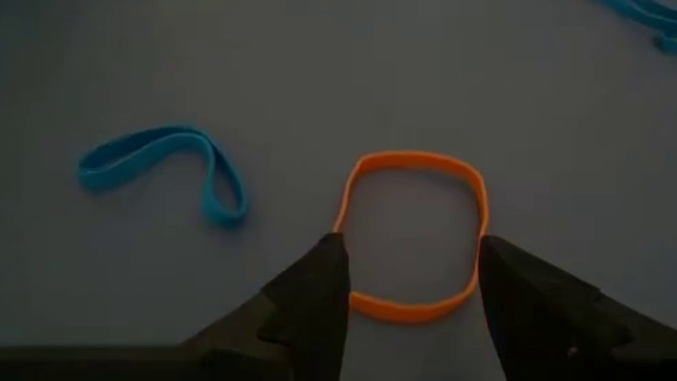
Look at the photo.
**Question:** what depth is the surface at (x=590, y=322) at
In cm, please. Answer in JSON.
**Answer:** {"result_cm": 6.2}

**Question:** Length of the straight line joining the surface at (x=454, y=141) and the surface at (x=156, y=363)? In cm, please. Answer in JSON.
**Answer:** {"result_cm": 15.5}

**Question:** Is the surface at (x=359, y=7) more remote from the camera than the surface at (x=277, y=198)? Answer in JSON.
**Answer:** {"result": true}

**Question:** Report the point-to-point distance between the surface at (x=669, y=298) and the surface at (x=277, y=198). In cm, please. Answer in JSON.
**Answer:** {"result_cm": 13.3}

**Question:** Distance of the surface at (x=454, y=141) from camera < 40 cm? Answer in JSON.
**Answer:** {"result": true}

